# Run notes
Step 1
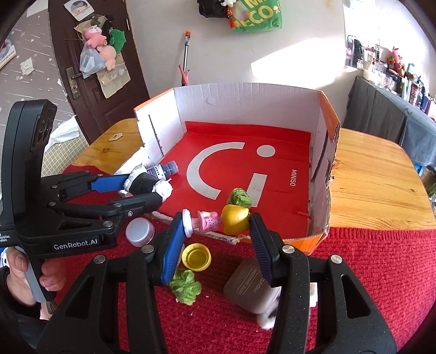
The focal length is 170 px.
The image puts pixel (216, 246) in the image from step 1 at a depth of 0.177 m.
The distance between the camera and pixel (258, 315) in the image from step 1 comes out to 0.109 m.
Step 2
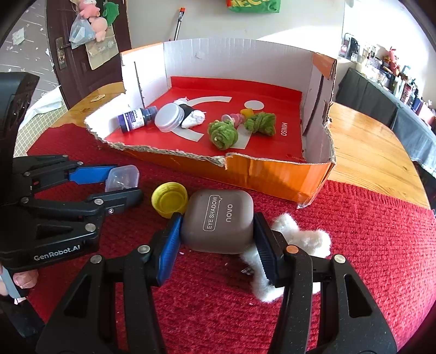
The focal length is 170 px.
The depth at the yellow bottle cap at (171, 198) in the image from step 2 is 0.141 m.
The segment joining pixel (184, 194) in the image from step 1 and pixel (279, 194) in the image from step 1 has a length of 0.131 m.
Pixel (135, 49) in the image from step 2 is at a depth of 0.194 m.
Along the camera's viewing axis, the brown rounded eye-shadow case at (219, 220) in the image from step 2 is 0.105 m out.
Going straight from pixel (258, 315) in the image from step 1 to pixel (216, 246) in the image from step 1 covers 0.091 m.
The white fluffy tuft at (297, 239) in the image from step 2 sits 0.101 m from the camera.
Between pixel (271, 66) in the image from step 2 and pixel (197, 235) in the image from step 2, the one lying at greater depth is pixel (271, 66) in the image from step 2.
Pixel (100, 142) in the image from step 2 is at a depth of 0.181 m.
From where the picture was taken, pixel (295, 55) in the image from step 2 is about 0.196 m away.
